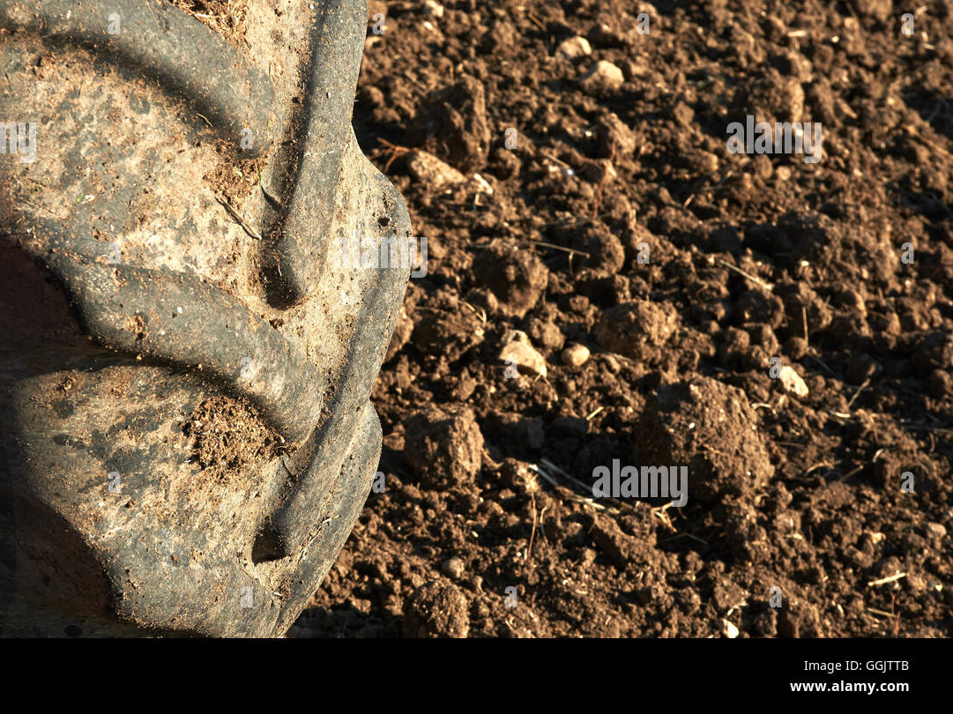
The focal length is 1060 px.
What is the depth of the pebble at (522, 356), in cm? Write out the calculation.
Edge pixels: (499, 353), (546, 372)
Physical size: about 12.1 cm
Size in the image = sqrt((546 - 499)^2 + (372 - 353)^2) = 51 px
Distance = focal length * physical size / size in the image = 1060 * 12.1 / 51 = 251.5 cm
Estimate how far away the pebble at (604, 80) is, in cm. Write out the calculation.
Edge pixels: (580, 79), (624, 79)
Physical size: about 13.4 cm
Size in the image = 624 - 580 = 44 px
Distance = focal length * physical size / size in the image = 1060 * 13.4 / 44 = 322.8 cm
